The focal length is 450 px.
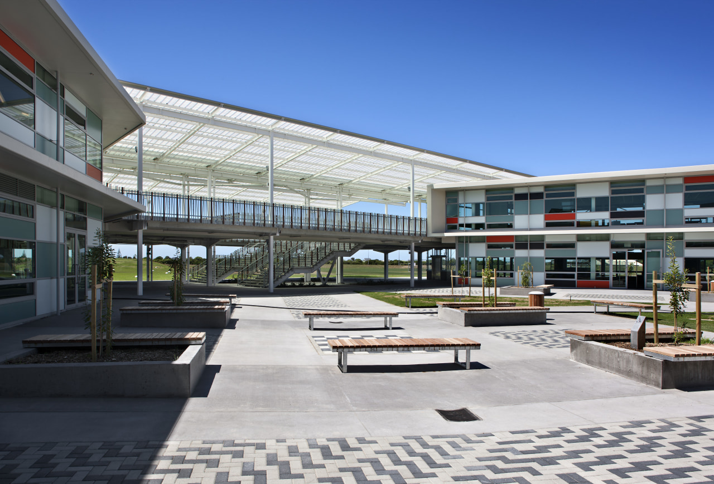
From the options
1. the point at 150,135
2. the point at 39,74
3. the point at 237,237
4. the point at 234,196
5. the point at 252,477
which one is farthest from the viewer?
the point at 234,196

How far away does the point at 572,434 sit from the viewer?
17.1 ft

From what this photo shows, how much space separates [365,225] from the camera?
100 ft

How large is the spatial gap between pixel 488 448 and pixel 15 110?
477 inches

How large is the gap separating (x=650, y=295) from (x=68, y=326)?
27.4 meters

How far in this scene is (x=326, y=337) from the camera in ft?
37.1

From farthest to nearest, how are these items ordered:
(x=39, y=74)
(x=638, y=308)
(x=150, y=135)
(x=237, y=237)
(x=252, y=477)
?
1. (x=237, y=237)
2. (x=150, y=135)
3. (x=638, y=308)
4. (x=39, y=74)
5. (x=252, y=477)

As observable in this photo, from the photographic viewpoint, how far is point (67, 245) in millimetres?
14328

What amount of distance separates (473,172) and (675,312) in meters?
29.0

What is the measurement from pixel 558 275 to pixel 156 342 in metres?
30.0

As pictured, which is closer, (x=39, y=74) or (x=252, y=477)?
(x=252, y=477)

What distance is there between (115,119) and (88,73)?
419 cm

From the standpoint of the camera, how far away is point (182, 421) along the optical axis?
5.32m

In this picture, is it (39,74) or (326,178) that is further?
(326,178)

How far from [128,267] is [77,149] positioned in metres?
54.5

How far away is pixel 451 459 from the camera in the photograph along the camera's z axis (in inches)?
177

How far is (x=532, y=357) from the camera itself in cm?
937

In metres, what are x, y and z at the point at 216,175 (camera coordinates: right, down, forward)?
(-10.53, -4.98, 33.62)

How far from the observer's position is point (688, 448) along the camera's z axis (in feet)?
16.0

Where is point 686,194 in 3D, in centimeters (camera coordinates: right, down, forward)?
(2118, -308, 2877)

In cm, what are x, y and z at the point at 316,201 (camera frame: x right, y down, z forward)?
(-446, -442, 4938)

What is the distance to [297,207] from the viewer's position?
27.5 m
